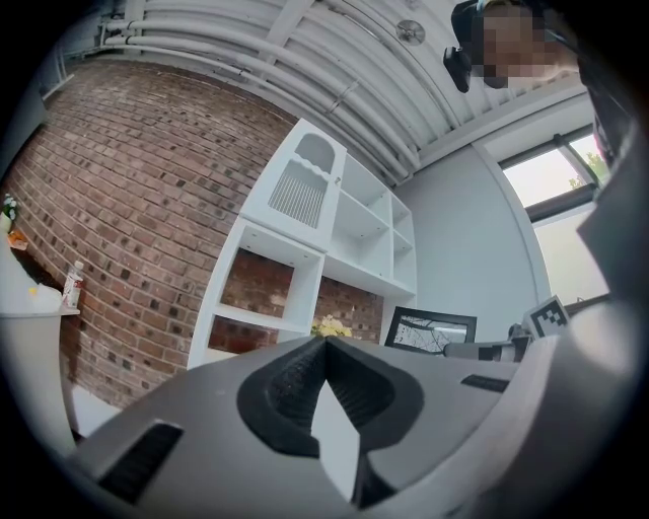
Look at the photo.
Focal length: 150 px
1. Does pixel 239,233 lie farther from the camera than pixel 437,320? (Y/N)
Y
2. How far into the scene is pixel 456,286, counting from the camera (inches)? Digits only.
33.8
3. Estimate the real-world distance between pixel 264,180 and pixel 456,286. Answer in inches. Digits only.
49.9
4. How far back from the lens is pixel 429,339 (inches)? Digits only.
8.3
